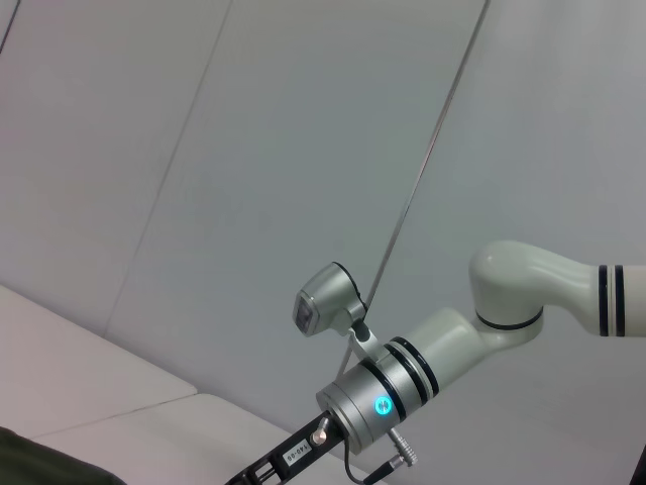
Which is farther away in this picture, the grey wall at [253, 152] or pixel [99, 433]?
the grey wall at [253, 152]

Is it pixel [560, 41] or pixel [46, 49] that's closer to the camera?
pixel [560, 41]

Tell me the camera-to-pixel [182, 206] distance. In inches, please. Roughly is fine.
roughly 37 inches

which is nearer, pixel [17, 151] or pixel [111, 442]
pixel [111, 442]

